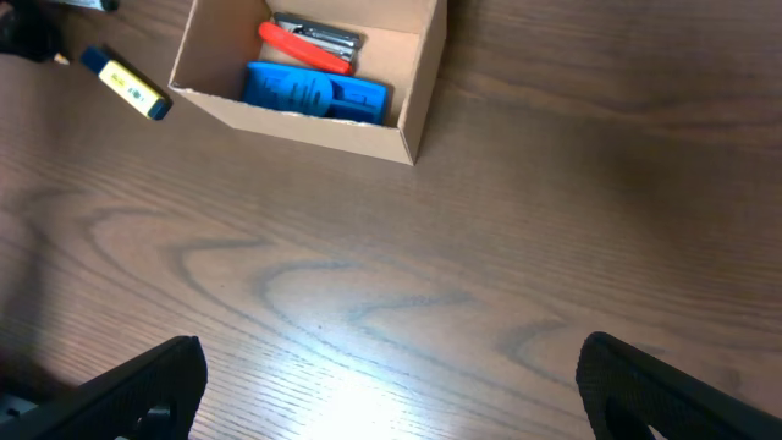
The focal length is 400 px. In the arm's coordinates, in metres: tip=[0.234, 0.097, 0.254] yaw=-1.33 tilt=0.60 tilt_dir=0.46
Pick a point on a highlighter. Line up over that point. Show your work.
Highlighter: pixel (148, 102)
Where the gripper would land: (432, 302)
Error right in the image ≈ -0.289 m
Error up in the image ≈ 0.200 m
Image right, in the arm's axes = (cos(yaw), sin(yaw)) = (cos(-1.33), sin(-1.33)) = (0.238, -0.971)
Image up, in the arm's axes = (-sin(yaw), cos(yaw)) = (0.971, 0.238)
Move = error right × image right + error up × image up = -0.289 × (0.238, -0.971) + 0.200 × (0.971, 0.238) = (0.125, 0.328) m
Goal = tip + move = (0.234, 0.097) + (0.125, 0.328) = (0.359, 0.425) m
Length of the move = √(0.125² + 0.328²) = 0.351 m
Already lined up (within 0.02 m)? 0.351 ≥ 0.02, so no
